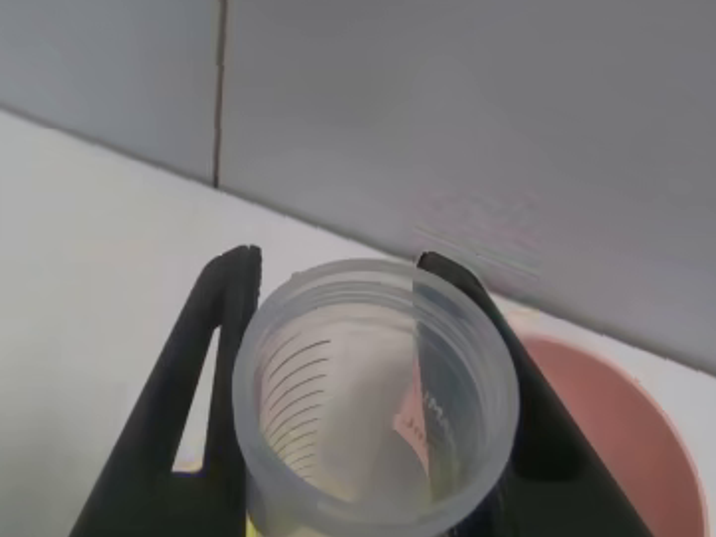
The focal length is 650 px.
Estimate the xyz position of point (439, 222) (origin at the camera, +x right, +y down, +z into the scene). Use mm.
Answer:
(45, -26, 380)

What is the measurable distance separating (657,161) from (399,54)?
4.84 inches

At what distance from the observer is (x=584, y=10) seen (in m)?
0.252

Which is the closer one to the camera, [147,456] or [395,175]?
[147,456]

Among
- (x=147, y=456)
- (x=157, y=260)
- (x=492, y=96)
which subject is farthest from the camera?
(x=157, y=260)

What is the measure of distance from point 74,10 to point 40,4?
0.066 ft

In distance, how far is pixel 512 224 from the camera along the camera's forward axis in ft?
1.196

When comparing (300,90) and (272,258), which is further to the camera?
(272,258)

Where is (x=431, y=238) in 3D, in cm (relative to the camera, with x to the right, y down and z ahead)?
(4.2, -1.7, 39.4)

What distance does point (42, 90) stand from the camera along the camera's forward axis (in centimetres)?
37.9

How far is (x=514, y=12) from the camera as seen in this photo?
0.260m

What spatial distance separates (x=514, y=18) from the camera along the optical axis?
0.262 metres

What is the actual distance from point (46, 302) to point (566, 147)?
0.288 m

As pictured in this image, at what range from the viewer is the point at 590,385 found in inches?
13.28

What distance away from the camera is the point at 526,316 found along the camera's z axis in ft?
1.372

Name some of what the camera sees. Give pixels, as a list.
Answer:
- clear test tube (375, 405)

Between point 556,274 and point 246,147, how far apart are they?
19.3 cm

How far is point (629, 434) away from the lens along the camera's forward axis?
1.096 ft
